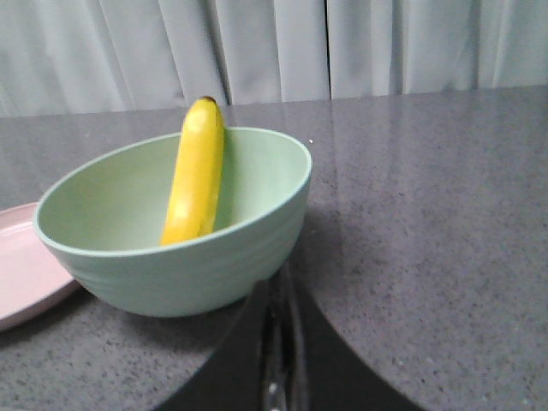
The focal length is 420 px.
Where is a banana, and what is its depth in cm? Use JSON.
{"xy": [195, 184], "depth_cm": 34.7}
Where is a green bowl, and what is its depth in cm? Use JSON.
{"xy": [215, 265], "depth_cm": 24.5}
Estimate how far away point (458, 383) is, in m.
0.245
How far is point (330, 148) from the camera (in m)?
0.569
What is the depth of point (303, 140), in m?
0.606
